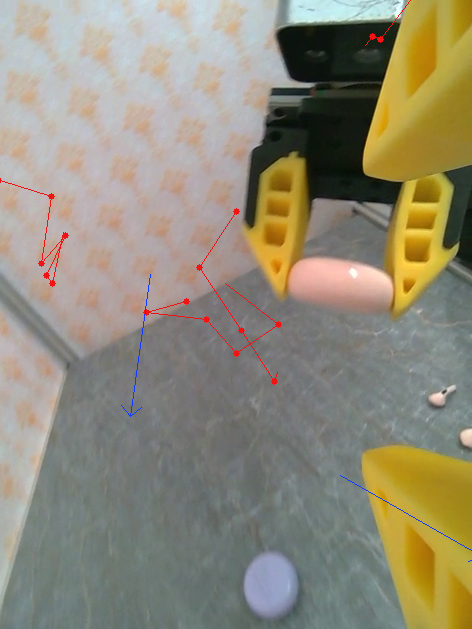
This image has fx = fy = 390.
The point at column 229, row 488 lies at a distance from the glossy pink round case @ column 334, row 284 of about 356 millimetres.
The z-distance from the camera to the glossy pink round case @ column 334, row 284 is 161 millimetres.
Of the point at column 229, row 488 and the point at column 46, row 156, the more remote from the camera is the point at column 46, row 156.
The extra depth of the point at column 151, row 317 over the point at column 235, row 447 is 404 millimetres.
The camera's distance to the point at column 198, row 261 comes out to 843 millimetres.
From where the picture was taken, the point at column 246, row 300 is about 734 millimetres away.
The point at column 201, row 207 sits 784 millimetres from the camera.
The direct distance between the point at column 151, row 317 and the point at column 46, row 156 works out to 382 millimetres.
